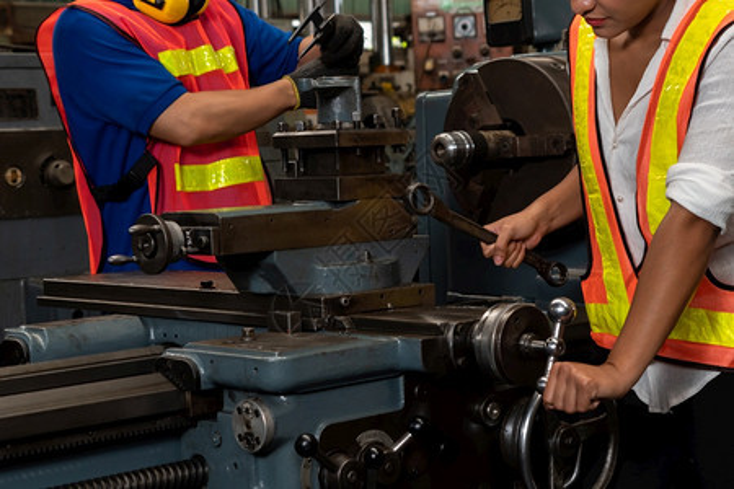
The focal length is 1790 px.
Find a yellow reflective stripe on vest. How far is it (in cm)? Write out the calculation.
Position in the image: (592, 188)
Endpoints: (579, 25), (612, 331)
Size in the image = sqrt((612 - 579)**2 + (331 - 25)**2) = 308 px
Actual size ~ 48.0 cm
Depth = focal length * actual size / size in the image = 1790 * 48.0 / 308 = 279.0 cm
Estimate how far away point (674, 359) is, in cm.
273.1
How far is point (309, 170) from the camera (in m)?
2.957
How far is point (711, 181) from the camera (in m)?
2.445
